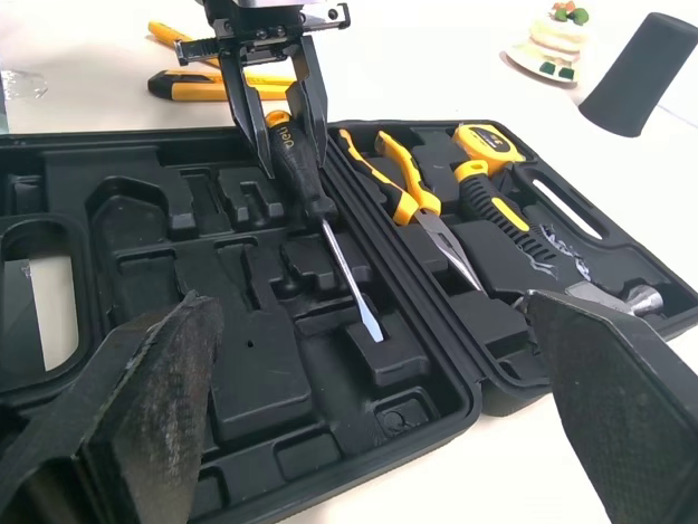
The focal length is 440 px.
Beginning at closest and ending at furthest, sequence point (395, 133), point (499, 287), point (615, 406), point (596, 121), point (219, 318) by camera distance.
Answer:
1. point (615, 406)
2. point (219, 318)
3. point (499, 287)
4. point (395, 133)
5. point (596, 121)

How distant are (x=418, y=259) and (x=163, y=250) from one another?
135 mm

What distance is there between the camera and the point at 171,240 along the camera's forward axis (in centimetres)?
23.3

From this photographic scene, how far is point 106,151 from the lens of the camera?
0.254 metres

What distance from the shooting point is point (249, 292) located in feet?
0.706

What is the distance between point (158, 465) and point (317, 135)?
23.6 cm

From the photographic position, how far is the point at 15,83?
31.7cm

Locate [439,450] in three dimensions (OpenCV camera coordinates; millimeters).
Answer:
(40, 84, 194)

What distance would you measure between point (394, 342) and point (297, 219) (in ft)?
0.311

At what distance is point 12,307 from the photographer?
180 mm

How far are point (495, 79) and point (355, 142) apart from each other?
1.080 feet

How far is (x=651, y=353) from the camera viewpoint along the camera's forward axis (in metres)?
0.065

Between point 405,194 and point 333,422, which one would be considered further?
point 405,194

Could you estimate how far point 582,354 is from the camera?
0.257ft

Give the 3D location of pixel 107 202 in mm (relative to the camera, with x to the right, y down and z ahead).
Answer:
(-134, -33, 240)

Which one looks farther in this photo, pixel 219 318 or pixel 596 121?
pixel 596 121

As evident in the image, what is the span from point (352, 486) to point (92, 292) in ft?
0.442

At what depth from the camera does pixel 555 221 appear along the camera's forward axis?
0.306m

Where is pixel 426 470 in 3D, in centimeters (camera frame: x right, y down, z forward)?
(3.3, 9.0, 18.7)

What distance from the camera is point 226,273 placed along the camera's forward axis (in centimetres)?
21.7

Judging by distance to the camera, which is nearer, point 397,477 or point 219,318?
point 219,318

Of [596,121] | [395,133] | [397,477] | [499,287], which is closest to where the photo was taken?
[397,477]

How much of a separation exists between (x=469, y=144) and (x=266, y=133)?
167 mm
